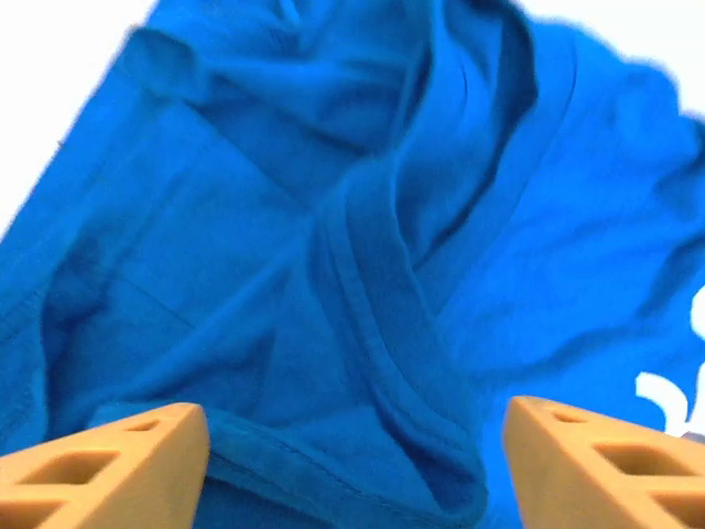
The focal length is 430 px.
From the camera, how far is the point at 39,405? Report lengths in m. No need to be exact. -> Roughly 0.15 metres.
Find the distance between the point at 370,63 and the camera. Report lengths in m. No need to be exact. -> 0.17 metres.
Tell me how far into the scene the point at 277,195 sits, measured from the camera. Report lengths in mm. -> Approximately 161 millimetres.
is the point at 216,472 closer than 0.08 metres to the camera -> no
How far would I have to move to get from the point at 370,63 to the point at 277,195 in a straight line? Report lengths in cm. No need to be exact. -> I'd say 6 centimetres.
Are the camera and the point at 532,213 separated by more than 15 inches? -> no
